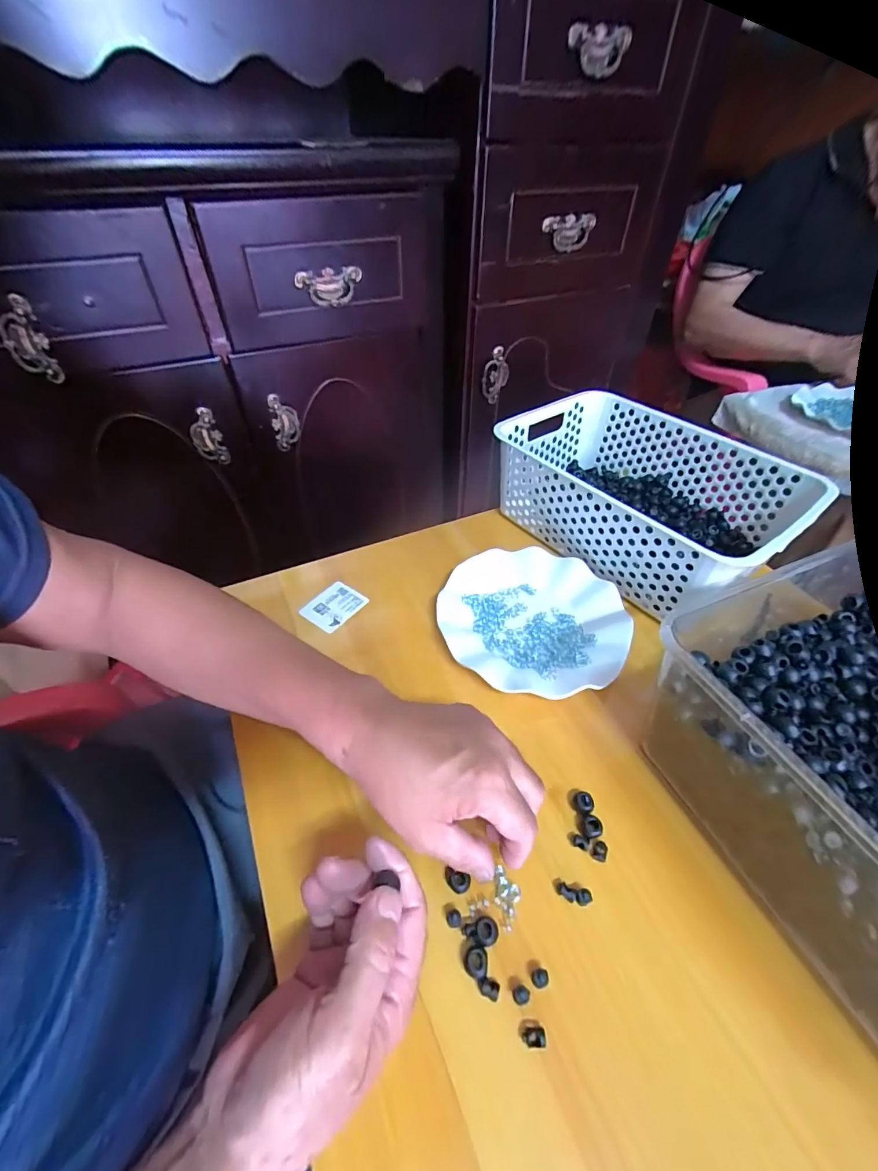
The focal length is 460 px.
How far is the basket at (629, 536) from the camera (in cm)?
53.2
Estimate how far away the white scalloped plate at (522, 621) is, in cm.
46.3
